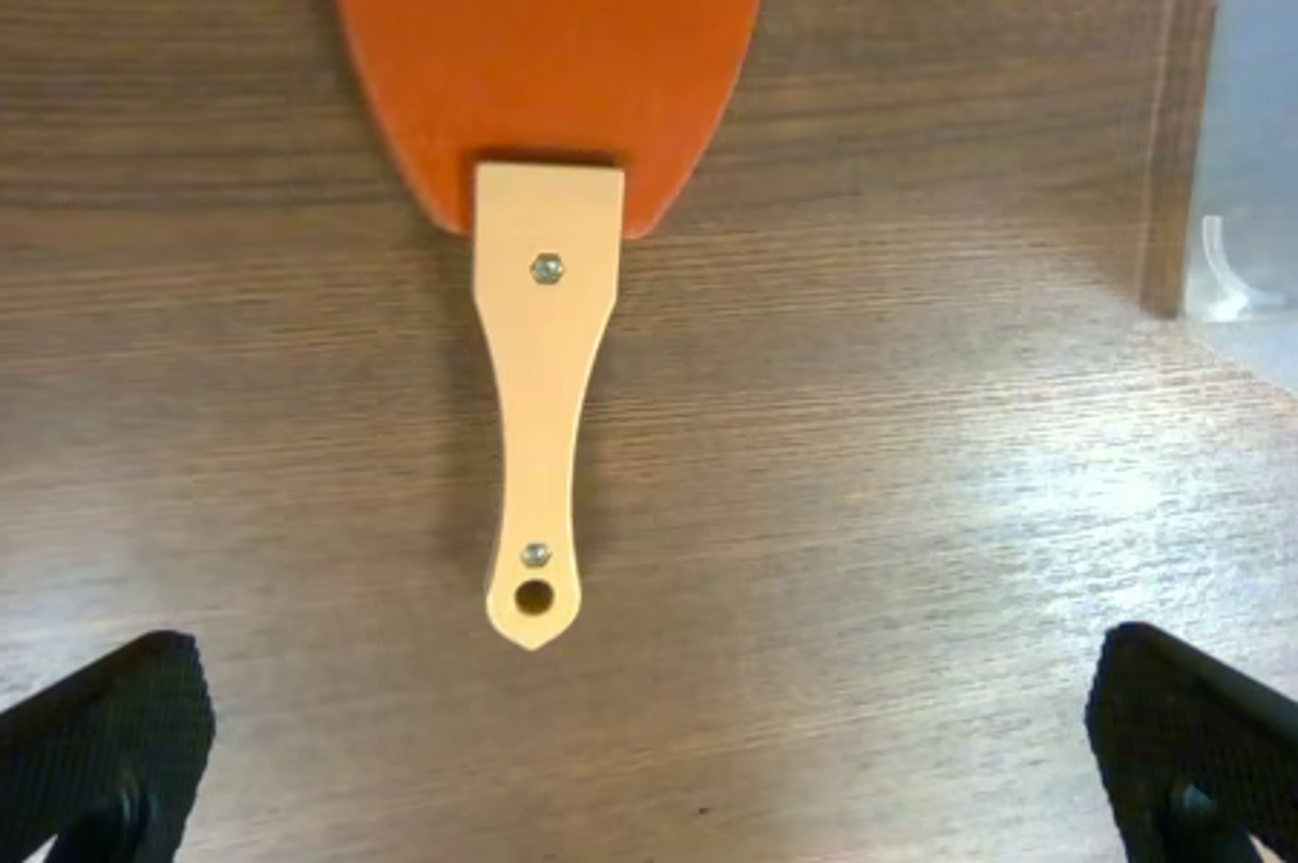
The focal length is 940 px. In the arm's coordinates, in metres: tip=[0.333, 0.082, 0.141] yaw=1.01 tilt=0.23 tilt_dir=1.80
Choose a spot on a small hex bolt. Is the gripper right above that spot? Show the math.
Small hex bolt: pixel (548, 268)
Where the gripper would land: (559, 328)
Error right in the image ≈ -0.002 m
Error up in the image ≈ 0.015 m
Image right, in the arm's axes = (cos(yaw), sin(yaw)) = (cos(1.01), sin(1.01)) = (0.532, 0.847)
Image up, in the arm's axes = (-sin(yaw), cos(yaw)) = (-0.847, 0.532)
Move = error right × image right + error up × image up = -0.002 × (0.532, 0.847) + 0.015 × (-0.847, 0.532) = (-0.014, 0.006) m
Target = tip + move = (0.333, 0.082) + (-0.014, 0.006) = (0.319, 0.088) m
Distance to move = √((-0.014)² + 0.006²) = 0.015 m
Lined up (within 0.02 m)? 0.015 < 0.02, so yes
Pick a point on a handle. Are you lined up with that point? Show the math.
Handle: pixel (548, 205)
Where the gripper would land: (559, 328)
Error right in the image ≈ -0.002 m
Error up in the image ≈ 0.029 m
Image right, in the arm's axes = (cos(yaw), sin(yaw)) = (cos(1.01), sin(1.01)) = (0.532, 0.847)
Image up, in the arm's axes = (-sin(yaw), cos(yaw)) = (-0.847, 0.532)
Move = error right × image right + error up × image up = -0.002 × (0.532, 0.847) + 0.029 × (-0.847, 0.532) = (-0.026, 0.014) m
Target = tip + move = (0.333, 0.082) + (-0.026, 0.014) = (0.307, 0.096) m
Distance to move = √((-0.026)² + 0.014²) = 0.030 m
Lined up (within 0.02 m)? 0.030 ≥ 0.02, so no
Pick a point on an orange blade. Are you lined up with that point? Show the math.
Orange blade: pixel (548, 33)
Where the gripper would land: (559, 328)
Error right in the image ≈ -0.001 m
Error up in the image ≈ 0.067 m
Image right, in the arm's axes = (cos(yaw), sin(yaw)) = (cos(1.01), sin(1.01)) = (0.532, 0.847)
Image up, in the arm's axes = (-sin(yaw), cos(yaw)) = (-0.847, 0.532)
Move = error right × image right + error up × image up = -0.001 × (0.532, 0.847) + 0.067 × (-0.847, 0.532) = (-0.057, 0.035) m
Target = tip + move = (0.333, 0.082) + (-0.057, 0.035) = (0.276, 0.117) m
Distance to move = √((-0.057)² + 0.035²) = 0.067 m
Lined up (within 0.02 m)? 0.067 ≥ 0.02, so no
